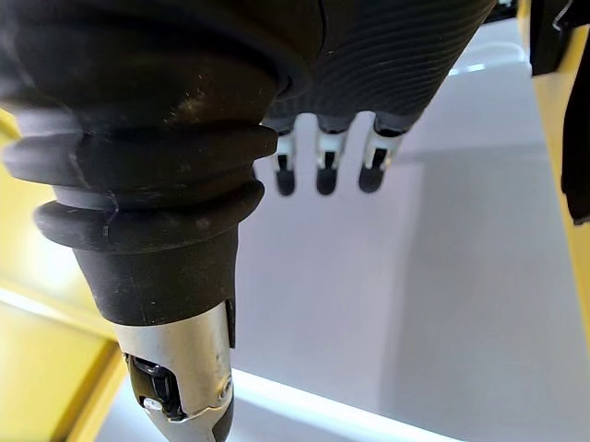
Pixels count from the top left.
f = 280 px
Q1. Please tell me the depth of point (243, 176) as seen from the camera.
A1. 6.7 centimetres

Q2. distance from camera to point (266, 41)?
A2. 5.7 centimetres

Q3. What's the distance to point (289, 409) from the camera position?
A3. 69.3 centimetres

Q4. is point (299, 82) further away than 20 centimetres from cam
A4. no

